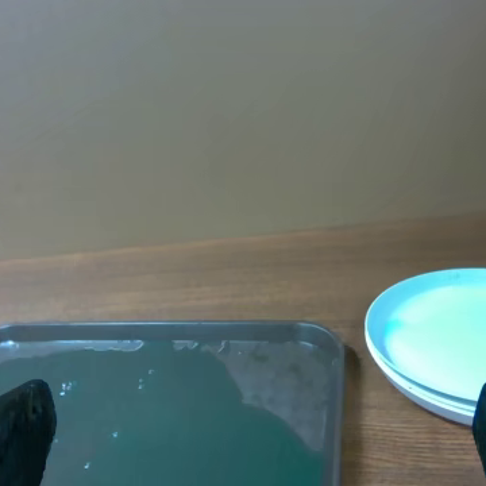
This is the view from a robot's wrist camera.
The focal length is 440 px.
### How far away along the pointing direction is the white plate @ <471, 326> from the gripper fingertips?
~24.3 cm.

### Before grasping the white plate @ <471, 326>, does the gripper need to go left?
Nope.

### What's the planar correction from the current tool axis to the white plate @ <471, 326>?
Right by 17.8 cm and down by 15.2 cm.

